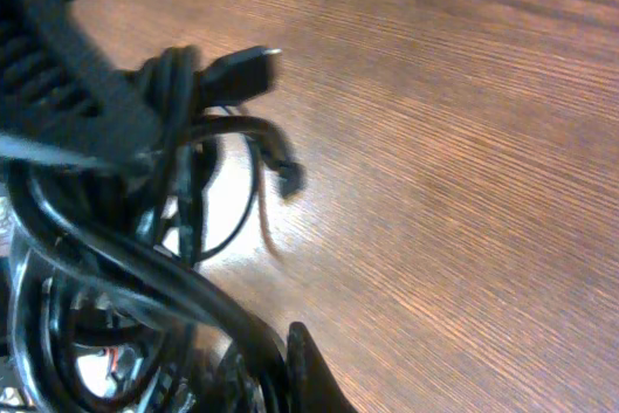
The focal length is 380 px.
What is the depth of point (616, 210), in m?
0.175
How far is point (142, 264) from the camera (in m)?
0.081
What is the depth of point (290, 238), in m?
0.282
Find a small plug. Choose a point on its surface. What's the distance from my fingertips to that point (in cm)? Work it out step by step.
Where the fingertips would meet: pixel (280, 341), depth ≈ 9.5 cm
Small plug: pixel (235, 80), depth ≈ 12.2 cm
Ahead = object depth - fingertip depth = 12.2 - 9.5 = 2.7 cm
Right of the fingertips ≈ -1.4 cm
Down from the fingertips ≈ -7.4 cm
Straight-line distance = √(ahead² + right² + down²) = √(2.7² + (-1.4)² + (-7.4)²) = 8.0 cm
